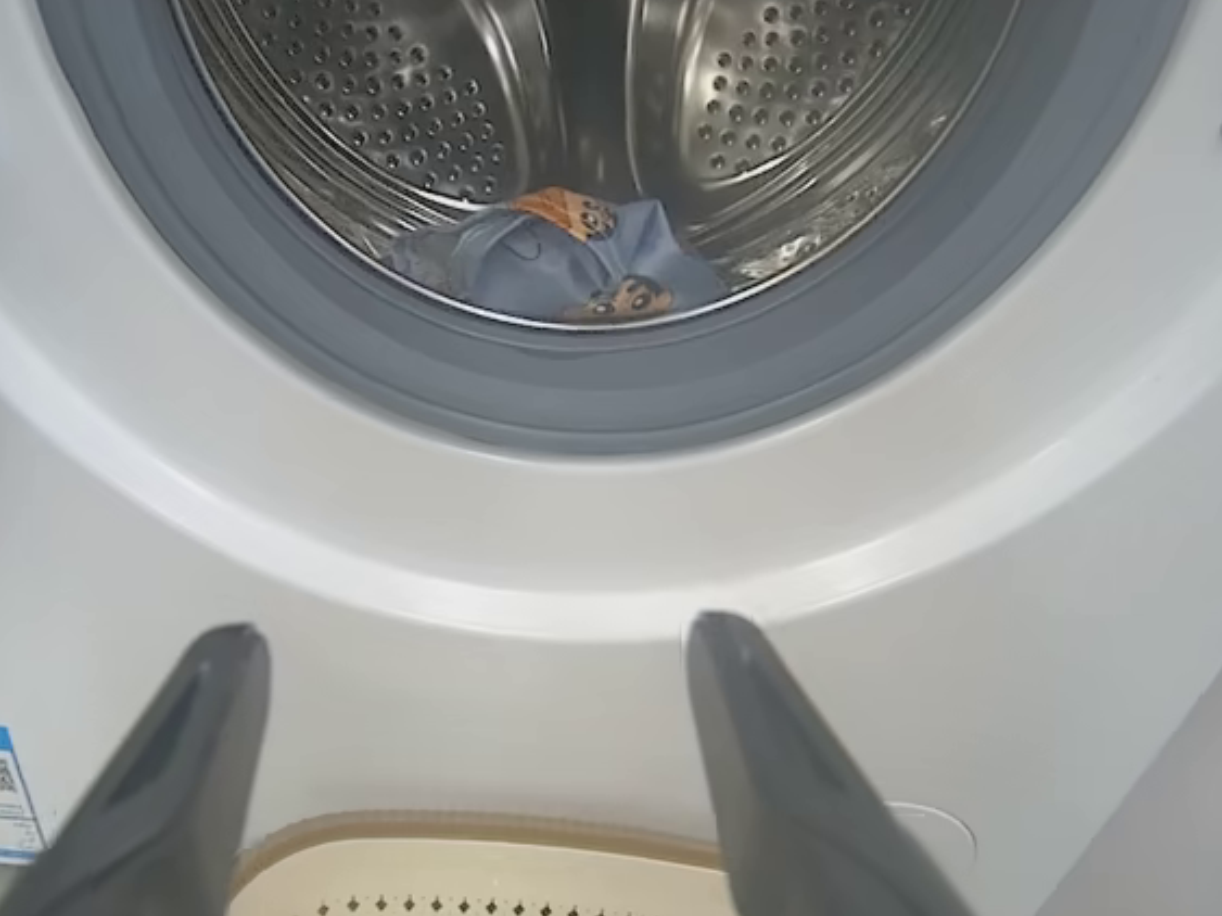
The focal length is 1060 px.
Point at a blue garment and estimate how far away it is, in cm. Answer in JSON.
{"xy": [552, 259], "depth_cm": 41.9}
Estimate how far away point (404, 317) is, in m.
0.375
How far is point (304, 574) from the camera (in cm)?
39.9
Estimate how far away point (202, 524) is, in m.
0.386
